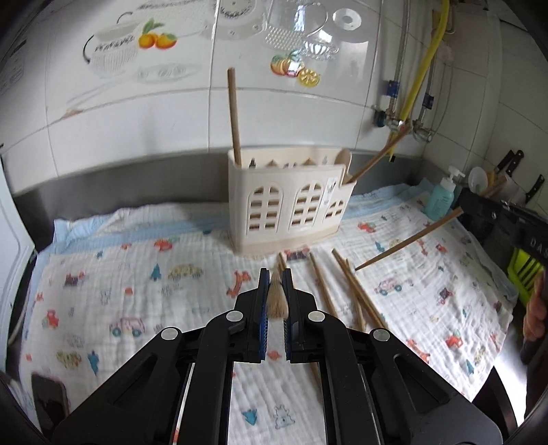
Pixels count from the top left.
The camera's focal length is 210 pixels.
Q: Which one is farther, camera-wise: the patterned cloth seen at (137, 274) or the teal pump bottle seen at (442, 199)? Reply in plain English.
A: In this photo, of the patterned cloth seen at (137, 274) and the teal pump bottle seen at (442, 199), the more distant one is the teal pump bottle.
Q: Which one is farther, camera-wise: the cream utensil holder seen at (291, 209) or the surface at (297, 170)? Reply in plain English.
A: In this photo, of the cream utensil holder seen at (291, 209) and the surface at (297, 170), the more distant one is the cream utensil holder seen at (291, 209).
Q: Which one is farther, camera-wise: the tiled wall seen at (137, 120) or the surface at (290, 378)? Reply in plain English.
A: In this photo, of the tiled wall seen at (137, 120) and the surface at (290, 378), the more distant one is the tiled wall seen at (137, 120).
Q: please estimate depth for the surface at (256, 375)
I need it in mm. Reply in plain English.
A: The estimated depth of the surface at (256, 375) from the camera is 177mm.
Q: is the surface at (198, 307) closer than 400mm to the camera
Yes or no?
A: yes
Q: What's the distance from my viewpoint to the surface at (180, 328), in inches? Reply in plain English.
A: The surface at (180, 328) is at a depth of 8.0in.
